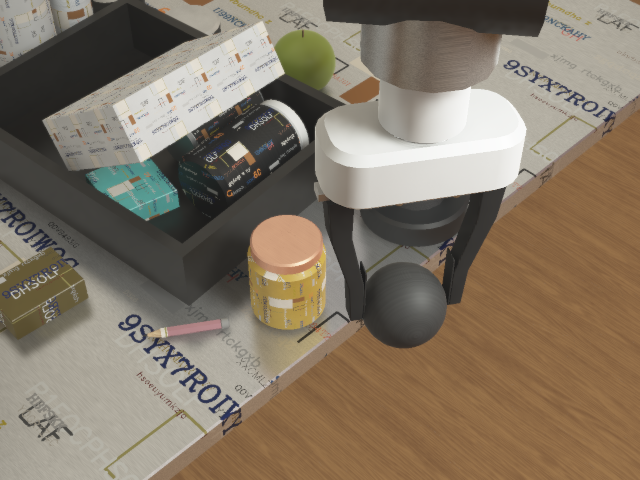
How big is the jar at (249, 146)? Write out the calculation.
Physical size ≈ 15.7 cm
Edges: (187, 195), (294, 112)
Size in pixels = √((294 - 187)² + (195 - 112)²) = 135 px
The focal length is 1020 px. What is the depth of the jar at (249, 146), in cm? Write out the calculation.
Distance = focal length · physical size / size in pixels = 1020 · 15.7 / 135 = 118.6 cm
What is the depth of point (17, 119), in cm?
129.1
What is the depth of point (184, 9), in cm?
141.1
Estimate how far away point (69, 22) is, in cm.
133.5
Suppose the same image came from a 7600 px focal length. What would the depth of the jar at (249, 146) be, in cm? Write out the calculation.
Distance = focal length · physical size / size in pixels = 7600 · 15.7 / 135 = 883.9 cm
